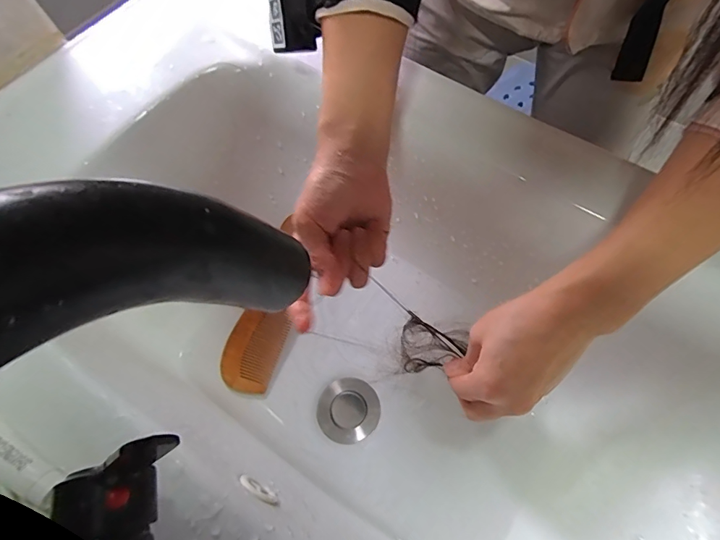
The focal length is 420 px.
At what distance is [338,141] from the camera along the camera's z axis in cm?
32.1

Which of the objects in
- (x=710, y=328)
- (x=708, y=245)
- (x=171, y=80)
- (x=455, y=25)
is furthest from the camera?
(x=455, y=25)

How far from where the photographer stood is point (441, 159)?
373 mm

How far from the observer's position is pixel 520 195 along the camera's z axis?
0.352m

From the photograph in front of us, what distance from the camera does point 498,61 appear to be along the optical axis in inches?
20.66

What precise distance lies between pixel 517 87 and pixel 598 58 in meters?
0.421

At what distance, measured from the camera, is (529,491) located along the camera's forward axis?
0.334 metres

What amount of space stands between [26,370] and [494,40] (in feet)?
1.800

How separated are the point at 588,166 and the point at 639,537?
27.3 cm

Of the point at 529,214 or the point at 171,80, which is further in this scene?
the point at 171,80

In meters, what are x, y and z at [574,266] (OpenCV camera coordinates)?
(0.144, -0.003, 0.271)

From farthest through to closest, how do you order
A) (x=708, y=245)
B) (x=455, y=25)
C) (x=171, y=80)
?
(x=455, y=25) → (x=171, y=80) → (x=708, y=245)

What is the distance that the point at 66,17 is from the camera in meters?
0.743

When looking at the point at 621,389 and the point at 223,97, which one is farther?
the point at 223,97

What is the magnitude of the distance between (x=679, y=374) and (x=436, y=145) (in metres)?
0.272

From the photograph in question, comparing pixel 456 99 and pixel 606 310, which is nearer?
pixel 606 310

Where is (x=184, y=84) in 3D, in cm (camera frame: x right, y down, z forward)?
(-16.3, -17.4, 41.2)

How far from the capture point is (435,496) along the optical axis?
0.347 metres

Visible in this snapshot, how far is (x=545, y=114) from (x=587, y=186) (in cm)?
25.7

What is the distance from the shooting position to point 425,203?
40.0 cm

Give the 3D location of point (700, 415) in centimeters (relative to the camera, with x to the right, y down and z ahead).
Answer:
(25.3, 10.9, 29.5)

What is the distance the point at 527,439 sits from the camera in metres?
0.352

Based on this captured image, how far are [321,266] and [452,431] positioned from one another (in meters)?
0.190
